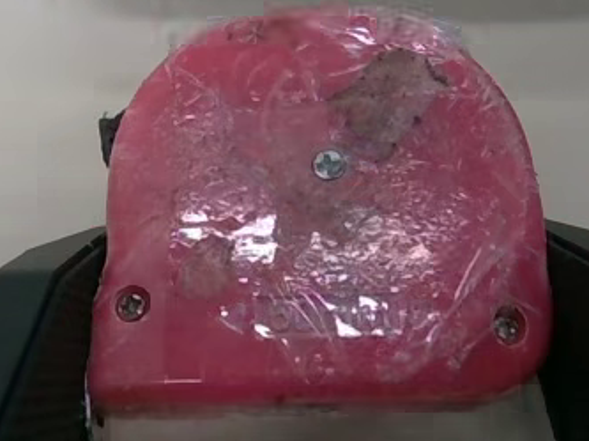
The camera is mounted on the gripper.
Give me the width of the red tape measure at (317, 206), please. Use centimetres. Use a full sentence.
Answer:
The span of the red tape measure at (317, 206) from edge to edge is 5.5 centimetres.
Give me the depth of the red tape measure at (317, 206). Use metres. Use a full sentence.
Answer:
In camera coordinates, the red tape measure at (317, 206) has a depth of 0.087 metres.
